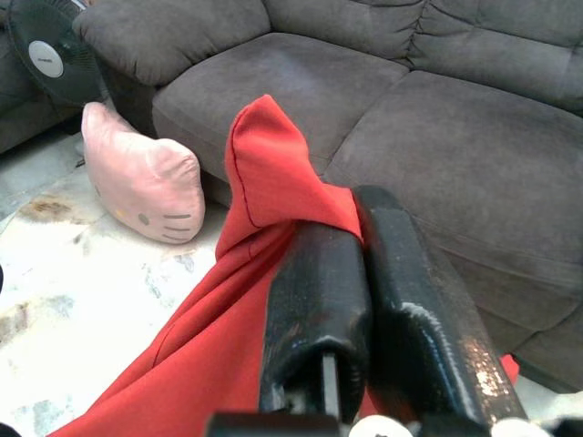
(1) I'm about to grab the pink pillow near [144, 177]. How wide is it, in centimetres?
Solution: approx. 37.5 centimetres
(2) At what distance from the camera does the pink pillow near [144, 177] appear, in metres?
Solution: approx. 0.953 metres
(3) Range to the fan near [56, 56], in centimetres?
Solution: approx. 105.8 centimetres
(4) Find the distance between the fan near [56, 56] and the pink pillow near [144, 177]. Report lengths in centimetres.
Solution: approx. 47.7 centimetres
